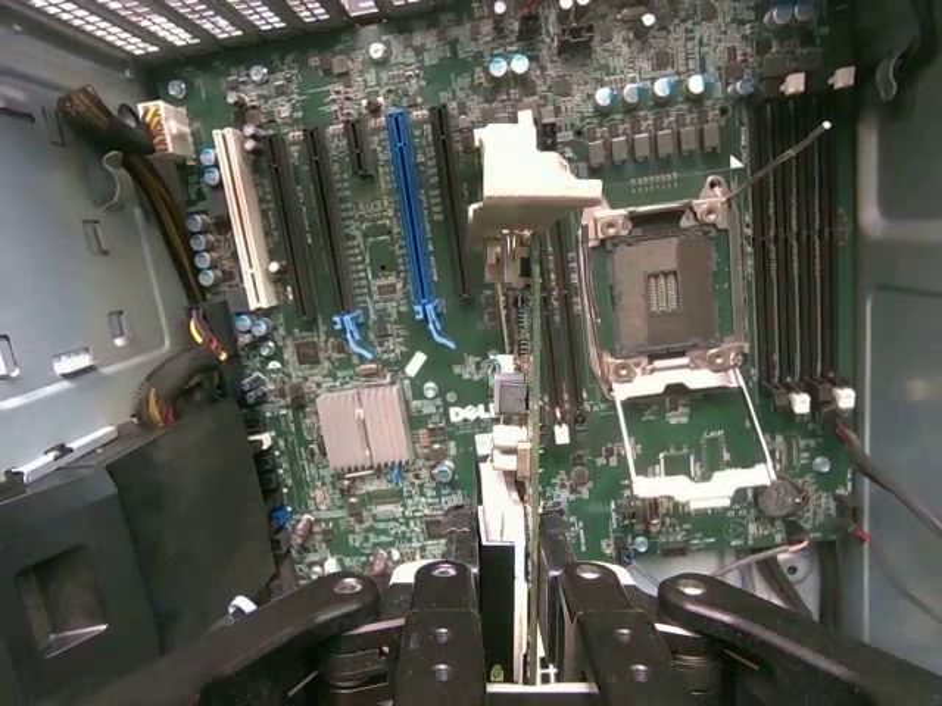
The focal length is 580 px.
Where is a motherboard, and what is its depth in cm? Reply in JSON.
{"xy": [633, 349], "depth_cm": 28.8}
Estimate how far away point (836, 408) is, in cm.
27.3
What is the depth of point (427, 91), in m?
0.272
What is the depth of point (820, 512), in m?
0.302
